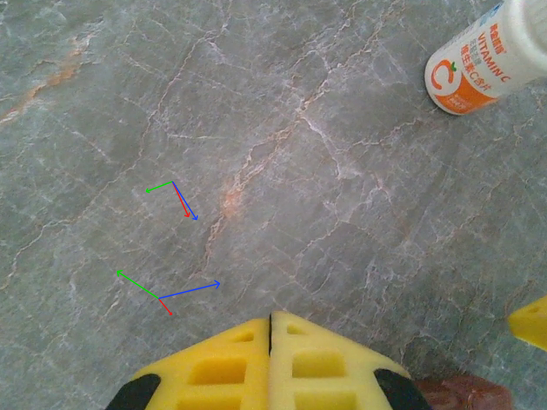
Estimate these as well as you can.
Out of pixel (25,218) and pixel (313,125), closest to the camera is pixel (25,218).
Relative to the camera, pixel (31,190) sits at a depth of 15 centimeters.
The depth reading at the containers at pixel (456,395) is 17 centimeters.
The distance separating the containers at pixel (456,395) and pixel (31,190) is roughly 22 centimeters.
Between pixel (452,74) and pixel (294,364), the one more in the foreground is pixel (294,364).
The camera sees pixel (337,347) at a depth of 7 centimeters.
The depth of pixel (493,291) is 21 centimeters.
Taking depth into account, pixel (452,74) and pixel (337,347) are 18 centimeters apart.
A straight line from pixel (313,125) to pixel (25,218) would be 15 centimeters long.
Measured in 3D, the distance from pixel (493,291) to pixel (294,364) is 19 centimeters.
